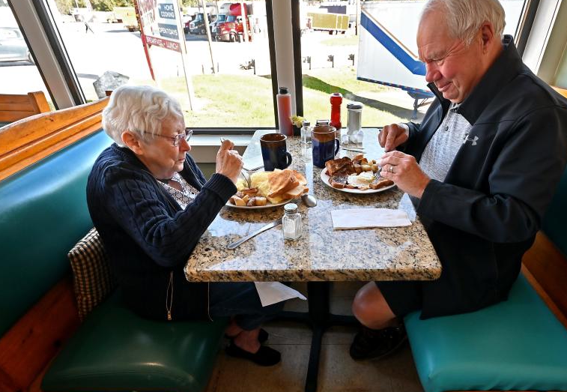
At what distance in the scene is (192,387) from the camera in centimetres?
103

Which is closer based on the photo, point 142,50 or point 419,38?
point 419,38

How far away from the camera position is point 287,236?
93cm

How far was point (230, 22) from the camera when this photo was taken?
7.06 ft

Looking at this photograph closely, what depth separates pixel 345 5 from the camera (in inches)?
78.6

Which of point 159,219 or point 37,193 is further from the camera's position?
point 37,193

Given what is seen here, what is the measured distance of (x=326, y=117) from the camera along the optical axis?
2.27 meters

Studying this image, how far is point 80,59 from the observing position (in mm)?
2432

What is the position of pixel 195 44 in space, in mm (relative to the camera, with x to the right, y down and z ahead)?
(-584, -1013, 2308)

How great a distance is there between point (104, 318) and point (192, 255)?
1.83 feet

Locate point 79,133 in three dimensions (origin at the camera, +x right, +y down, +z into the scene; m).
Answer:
(-0.90, -0.27, 1.54)

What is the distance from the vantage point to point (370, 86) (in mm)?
2245

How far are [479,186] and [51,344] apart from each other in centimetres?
153

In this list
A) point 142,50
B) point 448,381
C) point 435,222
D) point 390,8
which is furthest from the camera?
point 142,50

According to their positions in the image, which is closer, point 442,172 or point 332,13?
point 442,172

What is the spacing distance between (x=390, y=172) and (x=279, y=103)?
967mm

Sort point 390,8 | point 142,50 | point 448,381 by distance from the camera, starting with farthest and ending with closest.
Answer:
point 142,50 → point 390,8 → point 448,381

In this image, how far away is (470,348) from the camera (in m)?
0.94

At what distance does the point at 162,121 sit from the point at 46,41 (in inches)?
70.9

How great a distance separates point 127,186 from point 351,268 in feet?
2.23

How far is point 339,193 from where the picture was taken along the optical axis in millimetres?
1187

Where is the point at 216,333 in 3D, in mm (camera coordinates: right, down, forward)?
(-244, 506, 1188)

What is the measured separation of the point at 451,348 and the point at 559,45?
1.75 metres
